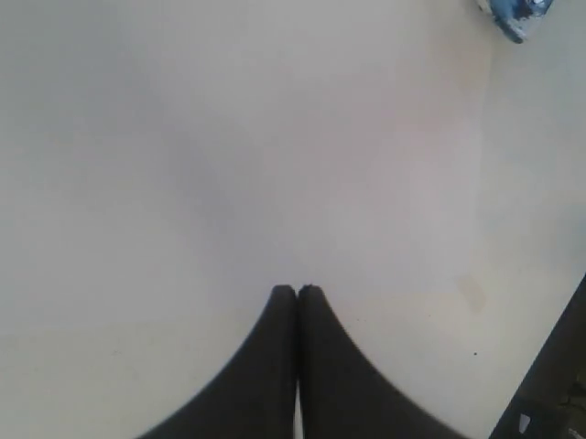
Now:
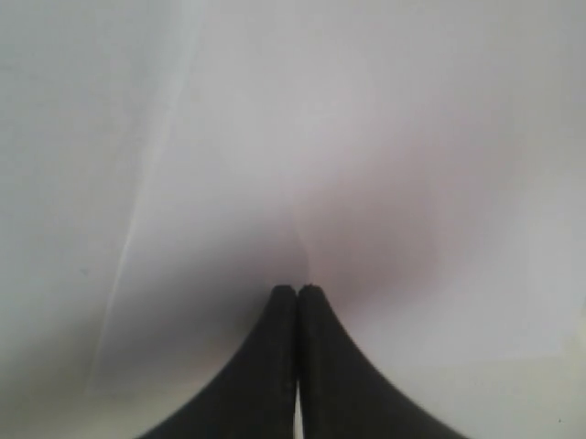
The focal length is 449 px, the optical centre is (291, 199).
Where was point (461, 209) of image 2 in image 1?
[296, 175]
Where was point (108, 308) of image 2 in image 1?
out of view
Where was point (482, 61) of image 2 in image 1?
[286, 55]
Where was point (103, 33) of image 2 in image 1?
out of view
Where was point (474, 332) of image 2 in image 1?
[338, 274]
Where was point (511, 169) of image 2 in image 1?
[343, 137]
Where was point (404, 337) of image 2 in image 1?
[258, 282]
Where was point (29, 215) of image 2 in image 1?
out of view
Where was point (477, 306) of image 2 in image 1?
[335, 252]
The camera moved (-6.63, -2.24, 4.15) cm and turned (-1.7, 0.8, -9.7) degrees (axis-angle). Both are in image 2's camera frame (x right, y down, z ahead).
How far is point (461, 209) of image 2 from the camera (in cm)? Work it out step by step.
Same point in image 1: (296, 175)
Lens distortion: small
With the camera's turn undone = (296, 175) rotated by (1.7, -0.8, 9.7) degrees = (295, 162)
Parallax in x = 295 - 461 = -166 px
Pixels from centre = 295 - 291 = 4 px
Depth = (focal length * move right - pixels from centre * move ahead) / parallax = (449 * (-6.63) - 4 * 4.15) / (-166) = (-2976.87 - 16.6) / (-166) = -2993.47 / (-166) = 18.0 cm
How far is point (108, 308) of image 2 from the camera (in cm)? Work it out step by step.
Same point in image 1: out of view, so can't triangulate
Depth: about 9.9 cm
